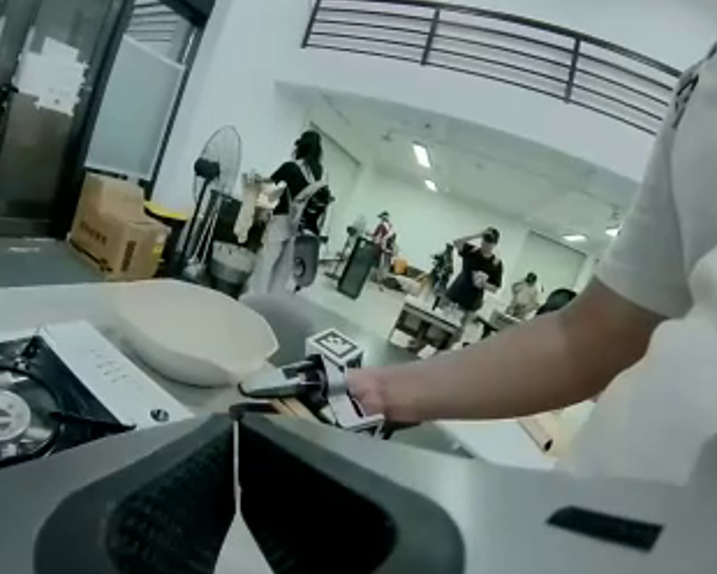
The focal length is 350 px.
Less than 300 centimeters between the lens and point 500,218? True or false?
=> false
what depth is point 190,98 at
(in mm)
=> Somewhere near 2840 millimeters.
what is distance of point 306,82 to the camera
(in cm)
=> It's 380.9 centimeters away.
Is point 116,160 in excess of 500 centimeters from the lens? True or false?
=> false
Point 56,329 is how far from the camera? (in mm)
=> 345 millimeters or so.
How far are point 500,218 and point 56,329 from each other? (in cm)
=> The distance is about 640.8 centimeters.
